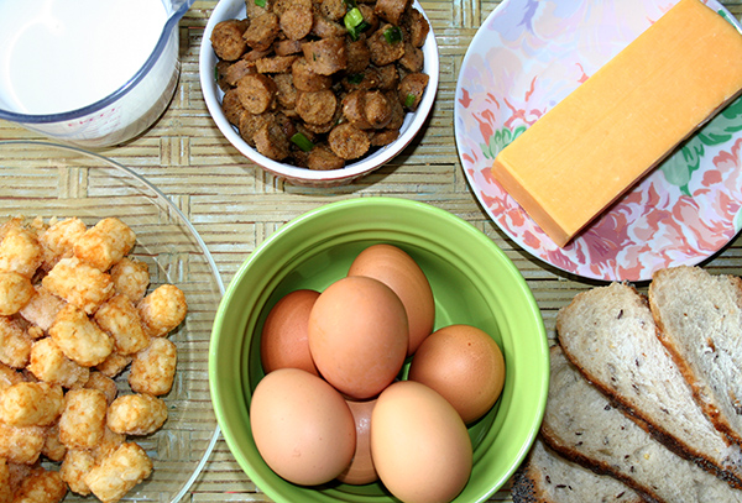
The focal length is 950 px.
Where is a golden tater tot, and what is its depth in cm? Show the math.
Position in the image: (79, 283)
Edges: (48, 273), (111, 295)
Span in pixels = sqrt((111 - 48)**2 + (295 - 273)**2) = 67 px
True span ~ 3.3 cm
Depth = focal length * true span / span in pixels = 950 * 3.3 / 67 = 46.8 cm
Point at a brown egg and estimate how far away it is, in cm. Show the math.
Position in the image: (359, 335)
Edges: (355, 276), (361, 398)
Span in pixels = sqrt((361 - 355)**2 + (398 - 276)**2) = 122 px
True span ~ 5.4 cm
Depth = focal length * true span / span in pixels = 950 * 5.4 / 122 = 42.0 cm
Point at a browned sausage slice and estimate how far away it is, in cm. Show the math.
Position in the image: (327, 56)
Edges: (304, 56), (346, 56)
Span in pixels = 346 - 304 = 42 px
True span ~ 2.1 cm
Depth = focal length * true span / span in pixels = 950 * 2.1 / 42 = 47.5 cm
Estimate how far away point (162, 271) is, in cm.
51.5
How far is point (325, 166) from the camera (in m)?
0.500
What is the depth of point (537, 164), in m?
0.517
